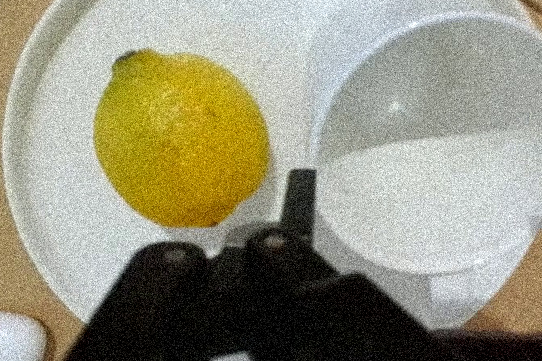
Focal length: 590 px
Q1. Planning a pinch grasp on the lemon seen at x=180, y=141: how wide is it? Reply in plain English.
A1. I'd say 2.6 in.

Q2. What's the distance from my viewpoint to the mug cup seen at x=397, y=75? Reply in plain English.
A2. Depth: 10.2 in.

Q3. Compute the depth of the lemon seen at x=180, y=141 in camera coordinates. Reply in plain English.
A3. Somewhere near 8.5 in.

